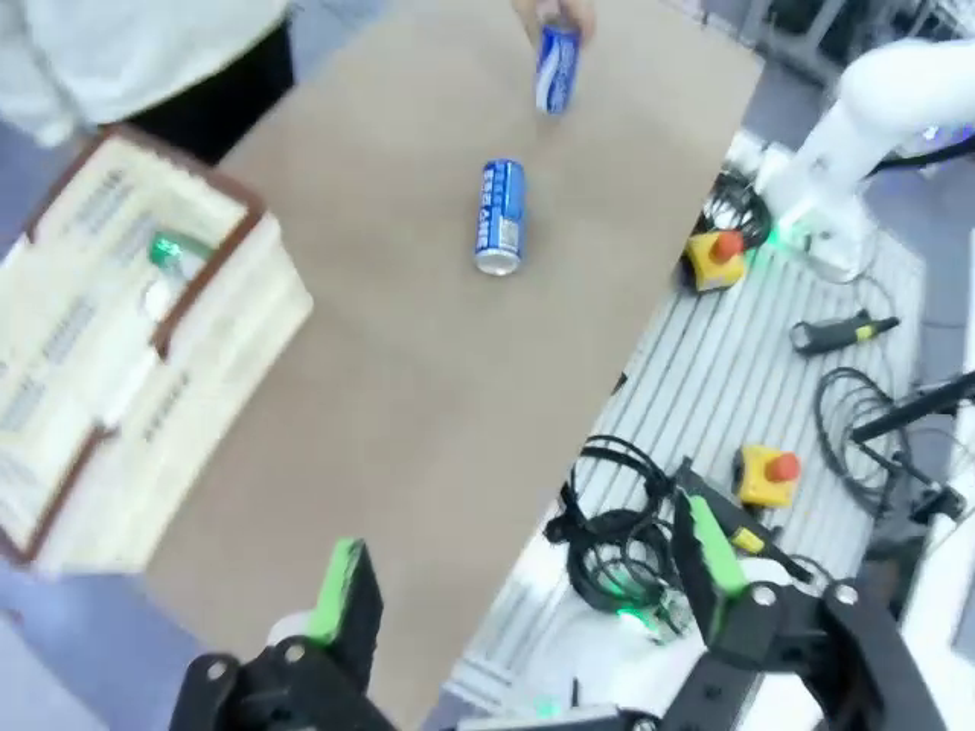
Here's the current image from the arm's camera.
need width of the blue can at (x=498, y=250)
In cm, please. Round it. 5cm.
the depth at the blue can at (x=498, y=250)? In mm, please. 587mm.
